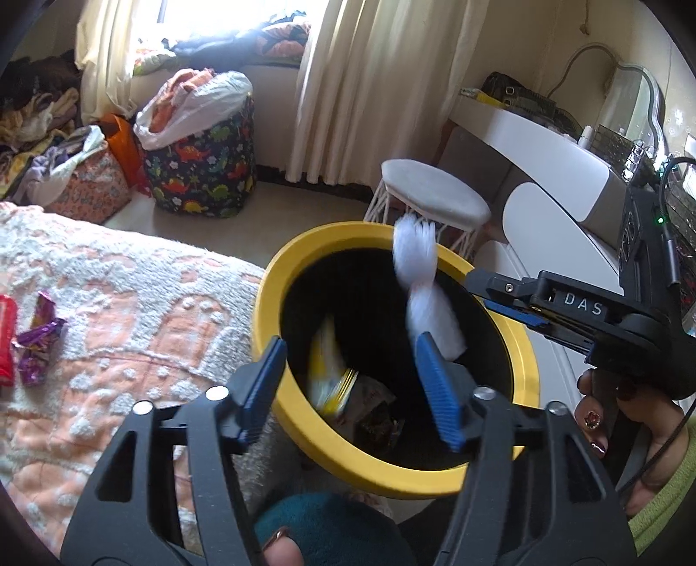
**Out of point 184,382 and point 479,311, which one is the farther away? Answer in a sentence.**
Point 479,311 is further away.

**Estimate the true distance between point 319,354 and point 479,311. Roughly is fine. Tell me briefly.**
~0.19 m

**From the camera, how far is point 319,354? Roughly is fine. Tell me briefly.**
Maybe 0.24 m.

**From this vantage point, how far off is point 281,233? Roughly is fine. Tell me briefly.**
About 1.10 m from the camera.

